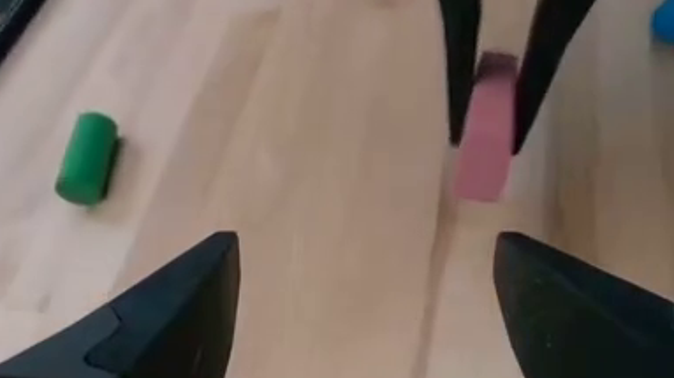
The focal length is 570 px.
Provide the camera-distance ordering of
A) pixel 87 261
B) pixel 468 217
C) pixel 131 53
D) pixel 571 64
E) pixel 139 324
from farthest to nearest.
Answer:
pixel 131 53 → pixel 87 261 → pixel 571 64 → pixel 468 217 → pixel 139 324

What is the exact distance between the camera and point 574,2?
18.1 centimetres

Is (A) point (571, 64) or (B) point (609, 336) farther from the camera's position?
(A) point (571, 64)

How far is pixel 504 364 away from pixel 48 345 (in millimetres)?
195

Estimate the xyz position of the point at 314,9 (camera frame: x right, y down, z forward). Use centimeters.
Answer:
(-1.7, -13.0, 40.6)

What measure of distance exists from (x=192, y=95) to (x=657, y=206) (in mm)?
298

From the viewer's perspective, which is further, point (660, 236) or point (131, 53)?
point (131, 53)

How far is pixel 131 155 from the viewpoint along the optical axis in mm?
396

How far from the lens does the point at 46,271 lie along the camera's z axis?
362mm

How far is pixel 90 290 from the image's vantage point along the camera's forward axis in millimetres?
336

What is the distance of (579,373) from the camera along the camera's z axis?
7.9cm

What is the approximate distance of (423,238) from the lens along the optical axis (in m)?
0.270

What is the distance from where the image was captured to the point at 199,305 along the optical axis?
0.271 feet

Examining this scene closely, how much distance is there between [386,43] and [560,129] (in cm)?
12.8

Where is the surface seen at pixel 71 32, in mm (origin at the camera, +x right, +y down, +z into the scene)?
(-265, -156, 548)

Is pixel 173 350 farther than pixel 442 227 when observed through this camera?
No

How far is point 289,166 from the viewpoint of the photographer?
1.081ft

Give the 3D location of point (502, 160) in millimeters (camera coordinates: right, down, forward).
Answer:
(50, -9, 175)

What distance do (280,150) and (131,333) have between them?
27.5cm

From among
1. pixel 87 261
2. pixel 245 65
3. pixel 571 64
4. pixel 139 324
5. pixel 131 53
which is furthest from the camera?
pixel 131 53

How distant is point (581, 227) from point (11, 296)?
34.0cm

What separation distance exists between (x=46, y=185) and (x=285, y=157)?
205mm

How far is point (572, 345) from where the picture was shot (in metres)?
0.080
